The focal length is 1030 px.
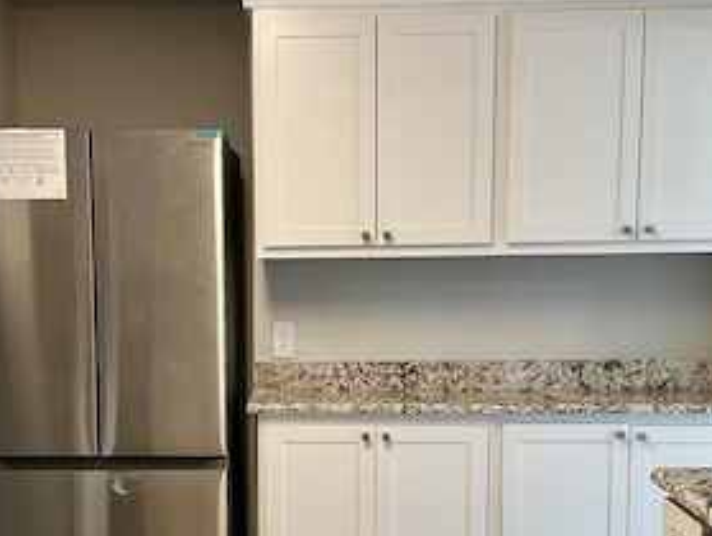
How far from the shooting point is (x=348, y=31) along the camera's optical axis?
347 centimetres

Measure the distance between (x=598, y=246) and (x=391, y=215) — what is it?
690 millimetres

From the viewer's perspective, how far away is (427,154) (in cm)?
347

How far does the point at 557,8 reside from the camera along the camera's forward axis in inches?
137

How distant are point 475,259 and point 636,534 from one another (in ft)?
3.59

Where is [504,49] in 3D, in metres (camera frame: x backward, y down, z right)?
(-3.48, -0.70, 0.47)

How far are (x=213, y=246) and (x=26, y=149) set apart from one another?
26.0 inches

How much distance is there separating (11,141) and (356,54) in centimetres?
114

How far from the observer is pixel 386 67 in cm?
347

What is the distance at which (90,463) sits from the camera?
329 centimetres

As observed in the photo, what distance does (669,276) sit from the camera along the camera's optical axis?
377 centimetres

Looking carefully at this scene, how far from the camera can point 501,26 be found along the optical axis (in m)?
3.48

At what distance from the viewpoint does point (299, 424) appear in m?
3.36

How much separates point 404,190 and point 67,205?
109 centimetres

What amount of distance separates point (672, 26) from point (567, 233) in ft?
2.39

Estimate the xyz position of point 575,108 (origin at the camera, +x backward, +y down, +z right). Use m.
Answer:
(-3.48, -0.51, 0.71)

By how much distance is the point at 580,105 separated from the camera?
11.4 feet

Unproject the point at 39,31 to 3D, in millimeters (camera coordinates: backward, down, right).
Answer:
(-4164, -930, -1261)
